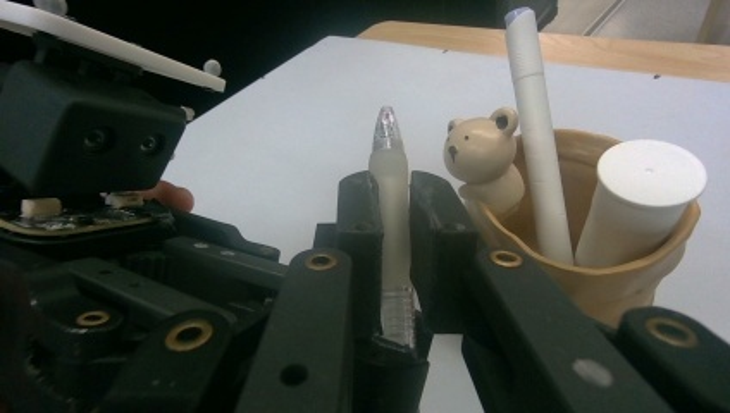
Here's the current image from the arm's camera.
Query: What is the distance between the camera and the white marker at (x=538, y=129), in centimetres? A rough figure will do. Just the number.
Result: 15
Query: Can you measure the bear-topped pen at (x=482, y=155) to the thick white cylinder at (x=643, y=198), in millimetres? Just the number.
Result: 49
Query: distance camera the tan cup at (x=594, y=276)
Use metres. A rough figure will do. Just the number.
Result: 0.11
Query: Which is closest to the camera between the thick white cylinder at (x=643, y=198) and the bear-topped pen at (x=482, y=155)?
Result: thick white cylinder
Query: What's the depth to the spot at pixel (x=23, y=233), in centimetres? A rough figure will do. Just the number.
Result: 9
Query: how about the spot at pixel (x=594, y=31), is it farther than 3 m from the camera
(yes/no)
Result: no
